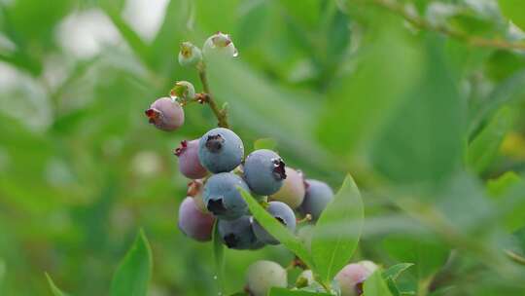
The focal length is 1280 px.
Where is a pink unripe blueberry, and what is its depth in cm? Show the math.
Position in the image: (194, 221)
Endpoints: (182, 202), (208, 240)
Size in pixels = √((208 − 182)² + (240 − 202)²) = 46 px
Actual size ≈ 1.6 cm
Depth = focal length × actual size ÷ size in pixels = 1280 × 1.6 ÷ 46 = 44.5 cm
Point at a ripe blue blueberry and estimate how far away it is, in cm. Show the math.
Position in the image: (225, 196)
Endpoints: (216, 174), (234, 218)
Size in pixels = √((234 − 216)² + (218 − 174)²) = 48 px
Actual size ≈ 1.5 cm
Depth = focal length × actual size ÷ size in pixels = 1280 × 1.5 ÷ 48 = 40.0 cm
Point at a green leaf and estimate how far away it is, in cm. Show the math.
Position in the image: (425, 127)
Endpoints: (407, 183), (438, 39)
Size in pixels = √((438 − 407)² + (183 − 39)²) = 147 px
Actual size ≈ 3.4 cm
Depth = focal length × actual size ÷ size in pixels = 1280 × 3.4 ÷ 147 = 29.6 cm
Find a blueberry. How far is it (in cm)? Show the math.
Position in the image: (264, 171)
Endpoints: (260, 150), (269, 194)
Size in pixels = √((269 − 260)² + (194 − 150)²) = 45 px
Actual size ≈ 1.4 cm
Depth = focal length × actual size ÷ size in pixels = 1280 × 1.4 ÷ 45 = 39.8 cm
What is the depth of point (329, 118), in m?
0.300
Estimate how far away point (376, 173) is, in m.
0.307
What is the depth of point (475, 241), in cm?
30.8
